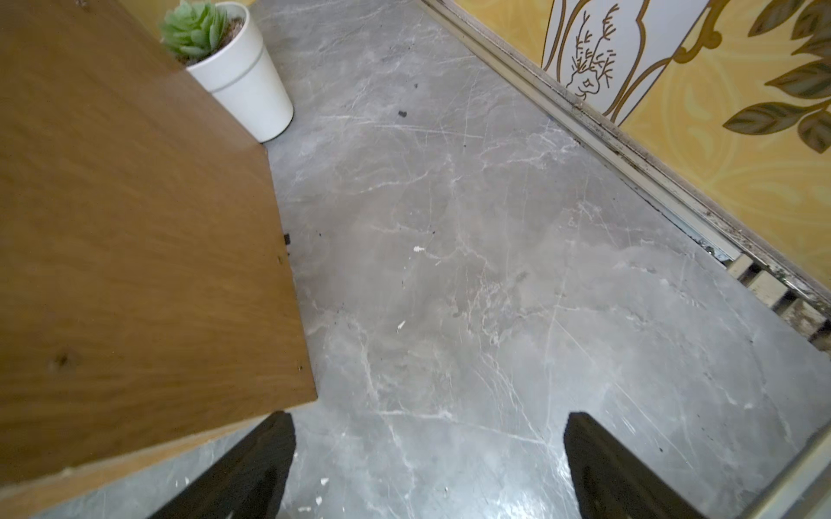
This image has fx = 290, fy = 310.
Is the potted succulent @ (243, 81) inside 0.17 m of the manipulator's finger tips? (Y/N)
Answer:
N
